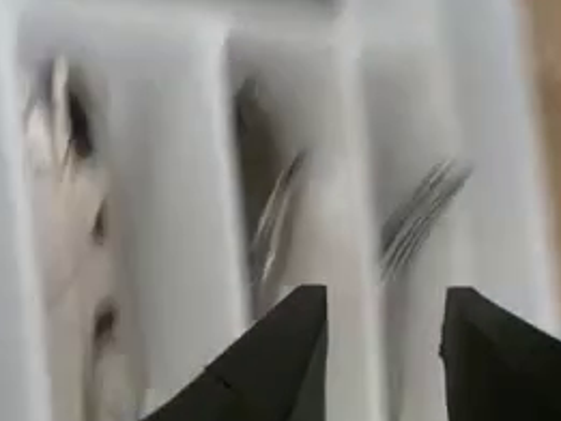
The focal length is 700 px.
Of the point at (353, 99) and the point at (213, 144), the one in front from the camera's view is the point at (213, 144).
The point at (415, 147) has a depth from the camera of 0.287m.
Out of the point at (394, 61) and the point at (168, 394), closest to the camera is the point at (168, 394).
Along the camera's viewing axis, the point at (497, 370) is 0.077m out.
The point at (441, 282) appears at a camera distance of 0.292m.
